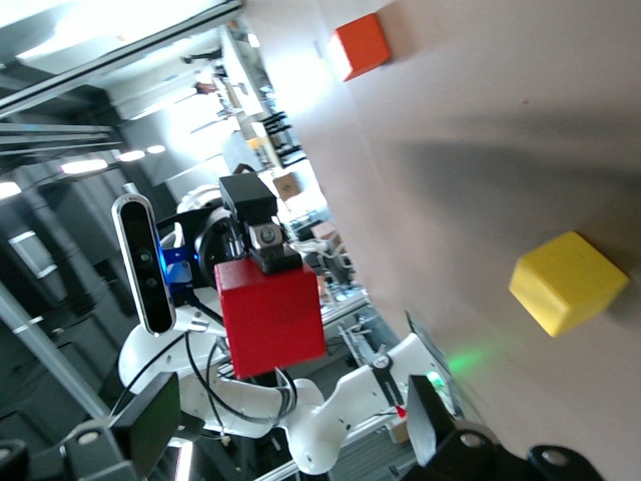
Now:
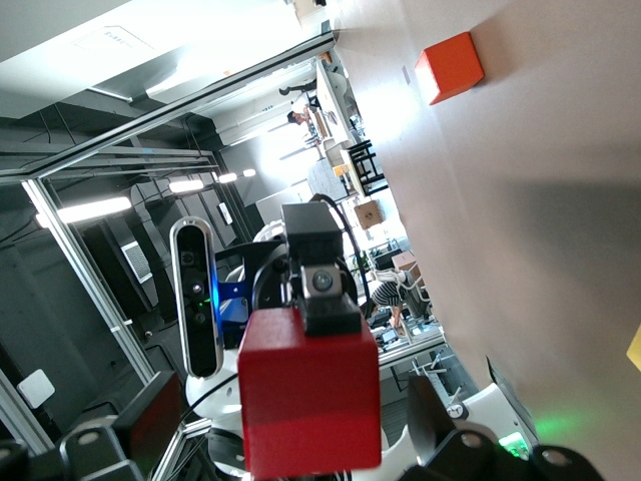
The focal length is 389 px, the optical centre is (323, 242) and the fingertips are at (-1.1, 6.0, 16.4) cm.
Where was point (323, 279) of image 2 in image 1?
[267, 233]
